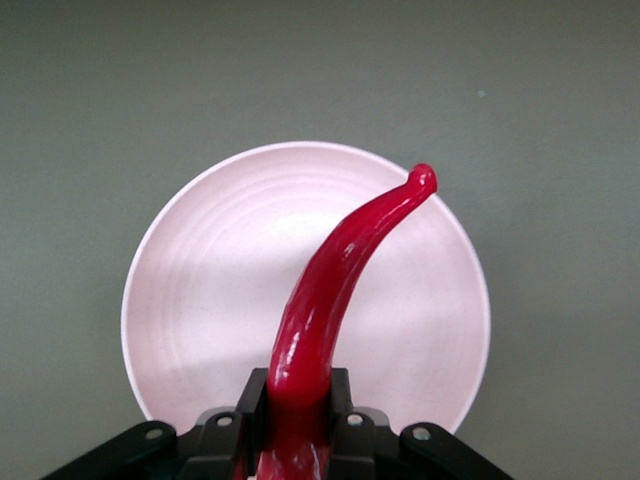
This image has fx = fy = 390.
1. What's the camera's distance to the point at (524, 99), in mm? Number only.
232
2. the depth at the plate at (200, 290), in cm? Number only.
22.4
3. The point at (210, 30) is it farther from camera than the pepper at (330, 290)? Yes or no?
Yes
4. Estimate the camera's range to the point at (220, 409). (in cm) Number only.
12.5
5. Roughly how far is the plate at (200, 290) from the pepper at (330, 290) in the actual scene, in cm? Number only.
11.4
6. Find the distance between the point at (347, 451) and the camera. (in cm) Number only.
9.7
